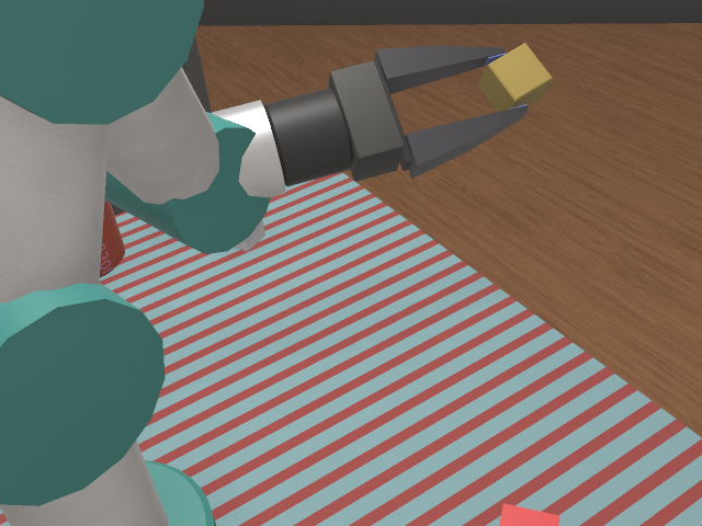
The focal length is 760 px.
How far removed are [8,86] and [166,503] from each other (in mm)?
292

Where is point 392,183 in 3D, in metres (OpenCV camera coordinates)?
(0.129, -0.250, 2.403)

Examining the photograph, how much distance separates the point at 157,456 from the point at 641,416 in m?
0.333

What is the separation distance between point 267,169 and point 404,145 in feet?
0.333

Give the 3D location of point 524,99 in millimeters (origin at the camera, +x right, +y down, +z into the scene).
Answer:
(133, -126, 588)

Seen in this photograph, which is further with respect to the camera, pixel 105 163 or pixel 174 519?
pixel 174 519

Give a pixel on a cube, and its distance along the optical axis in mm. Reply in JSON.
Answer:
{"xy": [514, 79], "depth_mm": 581}

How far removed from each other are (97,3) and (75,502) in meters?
0.230

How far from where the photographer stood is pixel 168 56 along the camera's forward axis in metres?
0.286

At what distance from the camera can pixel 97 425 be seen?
32.7 cm

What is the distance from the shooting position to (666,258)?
200.8cm

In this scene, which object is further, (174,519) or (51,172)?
(174,519)

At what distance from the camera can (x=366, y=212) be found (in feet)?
2.440

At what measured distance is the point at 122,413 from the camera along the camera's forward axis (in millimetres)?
336

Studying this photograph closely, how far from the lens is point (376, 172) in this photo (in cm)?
59.1

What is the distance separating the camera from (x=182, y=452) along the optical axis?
52.8 centimetres

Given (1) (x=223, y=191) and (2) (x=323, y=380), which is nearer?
(1) (x=223, y=191)

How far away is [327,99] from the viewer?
556mm
